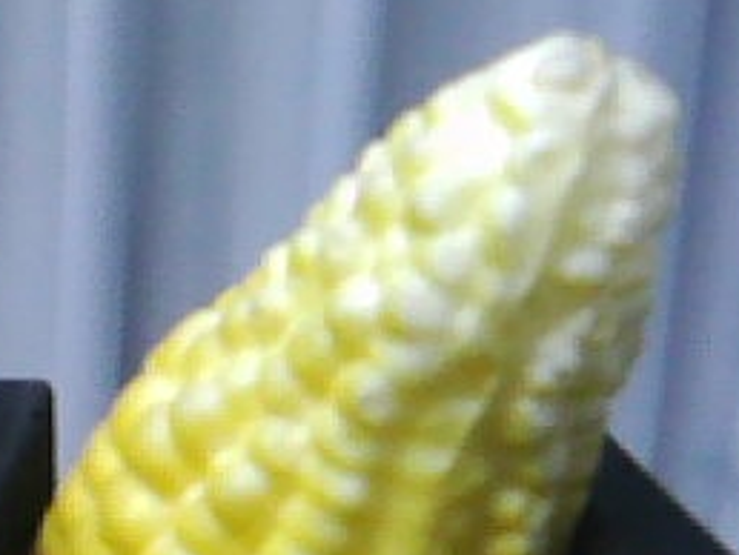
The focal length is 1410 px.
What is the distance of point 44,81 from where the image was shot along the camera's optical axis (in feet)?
2.242

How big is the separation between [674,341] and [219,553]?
73.9 cm

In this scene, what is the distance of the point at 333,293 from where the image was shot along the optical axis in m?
0.091

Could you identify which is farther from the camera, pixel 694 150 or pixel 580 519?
pixel 694 150

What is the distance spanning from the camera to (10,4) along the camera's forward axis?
66.2 cm

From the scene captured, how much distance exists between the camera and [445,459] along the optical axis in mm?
89

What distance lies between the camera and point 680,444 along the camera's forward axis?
0.826 meters

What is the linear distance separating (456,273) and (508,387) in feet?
0.092

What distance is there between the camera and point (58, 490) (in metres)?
0.105

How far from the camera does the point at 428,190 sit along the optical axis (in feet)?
0.298

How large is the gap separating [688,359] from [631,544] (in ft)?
2.401

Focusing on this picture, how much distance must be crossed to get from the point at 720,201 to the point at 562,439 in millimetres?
691

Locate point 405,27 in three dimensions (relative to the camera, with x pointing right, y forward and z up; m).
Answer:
(0.019, 0.726, 0.129)

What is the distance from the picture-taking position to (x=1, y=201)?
2.282ft

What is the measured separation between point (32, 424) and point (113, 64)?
2.020 ft

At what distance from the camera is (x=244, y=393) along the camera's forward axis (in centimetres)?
9.2

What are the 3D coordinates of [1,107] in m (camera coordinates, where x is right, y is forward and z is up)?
(-0.181, 0.685, 0.083)

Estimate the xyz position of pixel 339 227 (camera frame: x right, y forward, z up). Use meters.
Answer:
(-0.002, 0.094, 0.003)

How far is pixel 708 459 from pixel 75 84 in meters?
0.404
